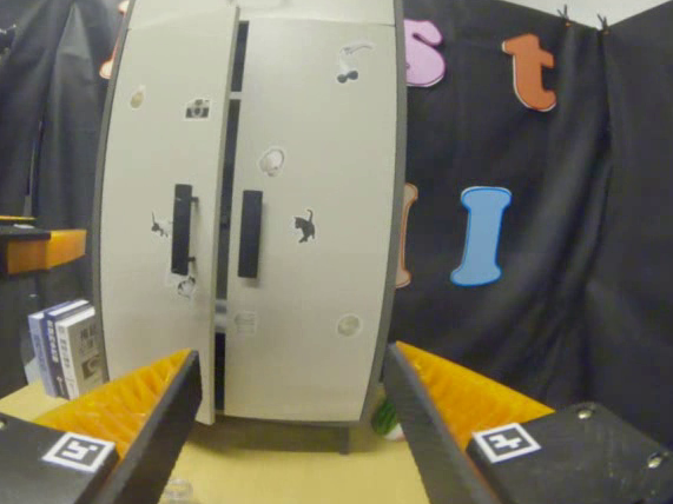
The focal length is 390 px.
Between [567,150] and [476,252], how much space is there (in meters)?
0.48

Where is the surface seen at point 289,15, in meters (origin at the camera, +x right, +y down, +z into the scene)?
(-0.074, -0.486, 0.561)

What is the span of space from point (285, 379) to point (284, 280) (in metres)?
0.21

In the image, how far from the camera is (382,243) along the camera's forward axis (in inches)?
24.46

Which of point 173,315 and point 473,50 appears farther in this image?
point 473,50

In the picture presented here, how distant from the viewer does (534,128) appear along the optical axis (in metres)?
0.99

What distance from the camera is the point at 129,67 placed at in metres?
0.53

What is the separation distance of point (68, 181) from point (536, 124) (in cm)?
135.3

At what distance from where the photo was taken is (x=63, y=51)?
72.6 centimetres

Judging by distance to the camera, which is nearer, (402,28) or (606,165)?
(402,28)

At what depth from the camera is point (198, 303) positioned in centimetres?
58.1

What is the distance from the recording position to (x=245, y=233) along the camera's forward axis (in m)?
0.59

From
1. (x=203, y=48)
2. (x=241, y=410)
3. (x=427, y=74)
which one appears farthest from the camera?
(x=427, y=74)

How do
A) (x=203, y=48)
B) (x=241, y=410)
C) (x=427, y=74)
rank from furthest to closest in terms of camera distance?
(x=427, y=74)
(x=241, y=410)
(x=203, y=48)

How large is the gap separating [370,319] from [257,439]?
46.4cm

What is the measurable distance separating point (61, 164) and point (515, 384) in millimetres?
1604

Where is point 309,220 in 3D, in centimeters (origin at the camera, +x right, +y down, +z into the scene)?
(-4.4, -5.7, 60.8)

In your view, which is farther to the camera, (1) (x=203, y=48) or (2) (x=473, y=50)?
(2) (x=473, y=50)

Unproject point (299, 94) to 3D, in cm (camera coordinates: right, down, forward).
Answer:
(-5.6, -29.5, 57.5)

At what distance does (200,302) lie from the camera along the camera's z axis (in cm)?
58.1

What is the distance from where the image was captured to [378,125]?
0.59 meters

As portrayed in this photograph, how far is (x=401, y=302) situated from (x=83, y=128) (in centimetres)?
102.8

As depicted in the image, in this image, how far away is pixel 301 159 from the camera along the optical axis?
59.1 cm
